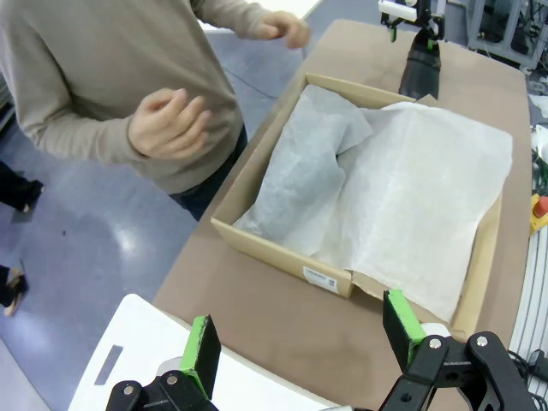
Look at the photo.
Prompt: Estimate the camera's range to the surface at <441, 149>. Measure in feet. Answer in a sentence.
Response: The camera depth at the surface at <441, 149> is 1.5 ft.

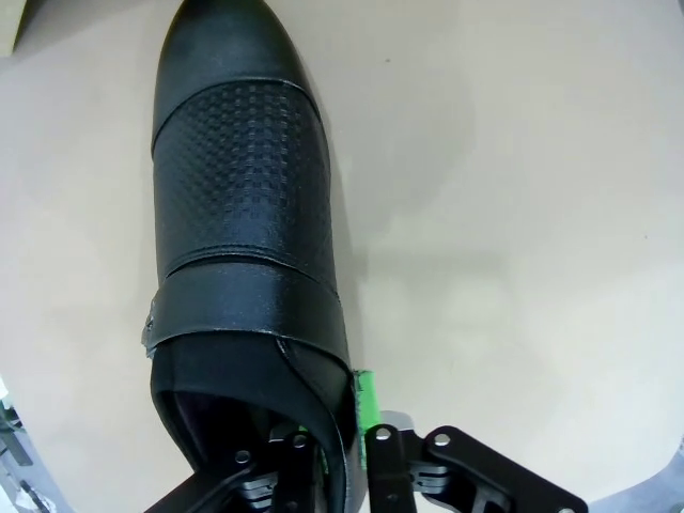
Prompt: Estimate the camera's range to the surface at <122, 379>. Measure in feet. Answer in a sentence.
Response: The camera depth at the surface at <122, 379> is 0.8 ft.

